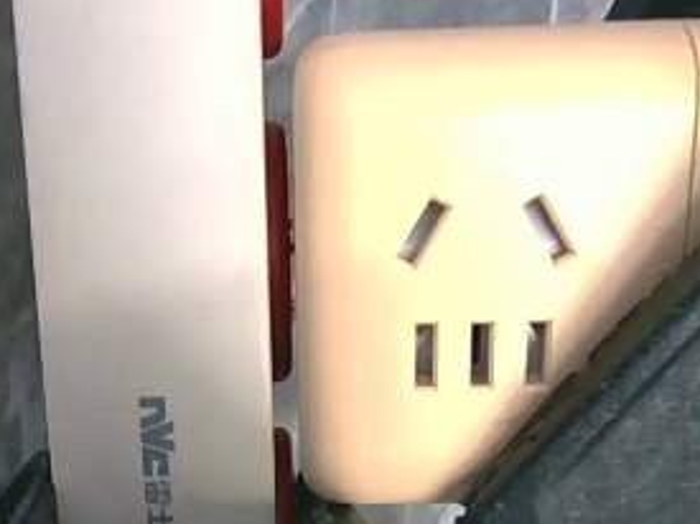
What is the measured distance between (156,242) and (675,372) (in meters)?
0.058

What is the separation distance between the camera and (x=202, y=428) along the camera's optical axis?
12.0 centimetres

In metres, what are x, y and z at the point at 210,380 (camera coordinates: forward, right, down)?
(0.119, -0.017, 0.014)

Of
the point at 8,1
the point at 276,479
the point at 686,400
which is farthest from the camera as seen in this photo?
the point at 8,1

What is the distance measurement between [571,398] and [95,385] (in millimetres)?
55

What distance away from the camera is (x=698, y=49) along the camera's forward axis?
110 millimetres

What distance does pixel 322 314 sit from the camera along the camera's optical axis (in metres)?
0.112

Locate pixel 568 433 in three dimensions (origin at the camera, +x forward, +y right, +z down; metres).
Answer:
(0.108, 0.023, 0.018)

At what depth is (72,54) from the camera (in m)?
0.111

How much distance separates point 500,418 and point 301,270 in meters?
0.028

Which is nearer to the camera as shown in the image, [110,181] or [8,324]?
[110,181]

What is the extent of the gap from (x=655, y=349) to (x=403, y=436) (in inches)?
1.14

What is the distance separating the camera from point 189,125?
0.373 ft

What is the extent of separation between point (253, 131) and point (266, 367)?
28mm

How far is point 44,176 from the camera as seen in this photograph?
0.368 feet

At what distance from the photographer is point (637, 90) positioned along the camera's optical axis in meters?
0.108

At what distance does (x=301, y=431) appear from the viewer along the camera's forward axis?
0.119m

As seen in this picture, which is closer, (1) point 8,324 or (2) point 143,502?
(2) point 143,502

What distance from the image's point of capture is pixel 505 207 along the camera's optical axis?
4.32 inches

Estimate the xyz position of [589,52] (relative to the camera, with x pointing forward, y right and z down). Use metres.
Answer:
(0.110, 0.024, -0.021)

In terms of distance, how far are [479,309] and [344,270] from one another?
0.015 m

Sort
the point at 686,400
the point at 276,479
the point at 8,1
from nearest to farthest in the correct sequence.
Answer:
the point at 686,400 → the point at 276,479 → the point at 8,1
